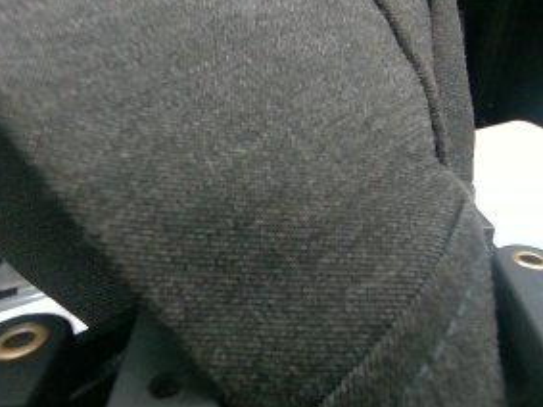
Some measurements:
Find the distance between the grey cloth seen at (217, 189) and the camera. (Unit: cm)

5.6 centimeters

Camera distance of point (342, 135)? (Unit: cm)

6.2 centimeters

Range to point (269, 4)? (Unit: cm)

6.4 centimeters

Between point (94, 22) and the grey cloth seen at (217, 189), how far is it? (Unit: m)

0.028 meters

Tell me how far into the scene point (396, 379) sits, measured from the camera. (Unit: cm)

5.5 centimeters

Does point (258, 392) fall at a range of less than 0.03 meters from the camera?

No

